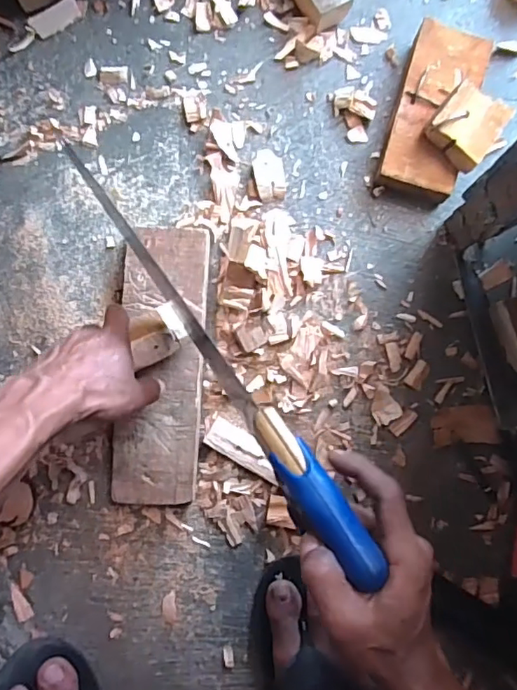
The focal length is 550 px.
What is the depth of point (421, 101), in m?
0.568
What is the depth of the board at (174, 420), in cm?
55.8
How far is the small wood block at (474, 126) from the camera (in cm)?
55.4
